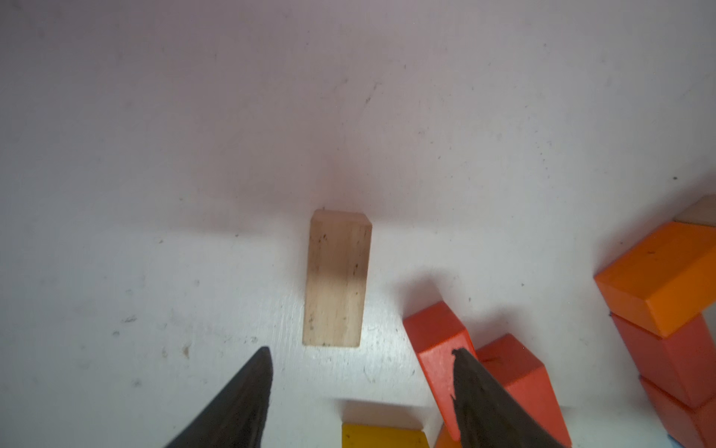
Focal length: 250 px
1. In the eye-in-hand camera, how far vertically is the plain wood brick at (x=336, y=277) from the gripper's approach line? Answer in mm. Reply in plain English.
Offset is 10 millimeters up.
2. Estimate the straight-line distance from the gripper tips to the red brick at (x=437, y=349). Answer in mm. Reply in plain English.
I'd put it at 57 millimeters.
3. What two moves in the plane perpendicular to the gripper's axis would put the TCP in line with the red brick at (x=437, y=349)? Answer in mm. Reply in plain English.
It's 41 millimeters to the right and 28 millimeters down.
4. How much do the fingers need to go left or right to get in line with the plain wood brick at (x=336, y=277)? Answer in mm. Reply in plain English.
11 millimeters to the left.
